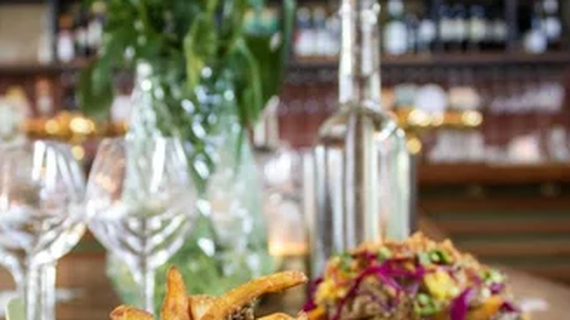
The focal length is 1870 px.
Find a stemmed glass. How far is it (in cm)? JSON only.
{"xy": [28, 216], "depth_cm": 128.3}
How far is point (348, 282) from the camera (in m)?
1.22
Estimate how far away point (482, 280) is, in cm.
121.0
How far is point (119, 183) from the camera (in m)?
1.30
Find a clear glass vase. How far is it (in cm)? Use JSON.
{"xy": [212, 176], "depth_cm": 155.5}
